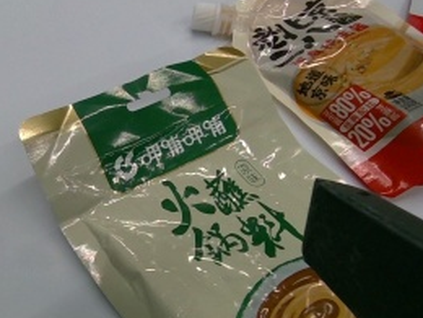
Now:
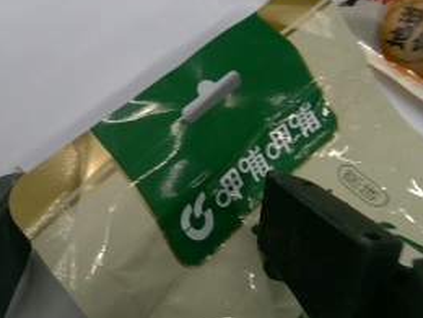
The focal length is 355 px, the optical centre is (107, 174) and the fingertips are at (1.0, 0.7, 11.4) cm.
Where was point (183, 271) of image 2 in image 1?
[111, 192]
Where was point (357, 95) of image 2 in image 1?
[259, 118]
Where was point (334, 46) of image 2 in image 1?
[245, 85]
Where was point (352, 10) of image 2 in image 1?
[280, 69]
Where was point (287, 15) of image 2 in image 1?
[214, 63]
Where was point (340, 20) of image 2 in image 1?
[255, 71]
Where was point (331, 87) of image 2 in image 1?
[238, 109]
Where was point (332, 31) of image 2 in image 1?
[246, 76]
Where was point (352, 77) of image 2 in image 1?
[257, 106]
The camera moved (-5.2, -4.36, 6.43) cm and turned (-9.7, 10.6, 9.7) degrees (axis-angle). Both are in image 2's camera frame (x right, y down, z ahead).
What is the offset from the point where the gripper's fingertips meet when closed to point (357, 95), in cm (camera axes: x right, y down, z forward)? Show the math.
Match in image 1: (259, 118)
Lens distortion: small
Without the rotation = (259, 118) rotated by (9.7, -10.6, -9.7) degrees = (175, 40)
Shift in x = 175 - 357 = -182 px
Pixels from centre = 175 - 107 = 68 px
Depth = (focal length * move right - pixels from centre * move ahead) / shift = (355 * (-5.2) - 68 * 6.43) / (-182) = (-1846 - 437.24) / (-182) = -2283.24 / (-182) = 12.5 cm
Right of the camera = (x - centre x) * depth / focal length = (357 - 107) * 12.5 / 355 = 8.8 cm
Down from the camera = (y - centre y) * depth / focal length = (95 - 174) * 12.5 / 355 = -2.8 cm
From the fingertips = (right, down, depth) - fingertips = (8.8, -2.8, 12.5) - (1.0, 0.7, 11.4) = (7.8, -3.5, 1.1) cm
Between the fingers? no
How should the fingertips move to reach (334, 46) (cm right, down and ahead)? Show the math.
Match in image 1: (245, 85)
Lens distortion: small
Without the rotation = (245, 85) rotated by (9.7, -10.6, -9.7) degrees = (158, 7)
Shift in x = 158 - 334 = -176 px
Pixels from centre = 158 - 107 = 51 px
Depth = (focal length * move right - pixels from centre * move ahead) / shift = (355 * (-5.2) - 51 * 6.43) / (-176) = (-1846 - 327.93) / (-176) = -2173.93 / (-176) = 12.4 cm
Right of the camera = (x - centre x) * depth / focal length = (334 - 107) * 12.4 / 355 = 7.9 cm
Down from the camera = (y - centre y) * depth / focal length = (46 - 174) * 12.4 / 355 = -4.5 cm
From the fingertips = (right, down, depth) - fingertips = (7.9, -4.5, 12.4) - (1.0, 0.7, 11.4) = (6.9, -5.2, 1.0) cm
Between the fingers? no
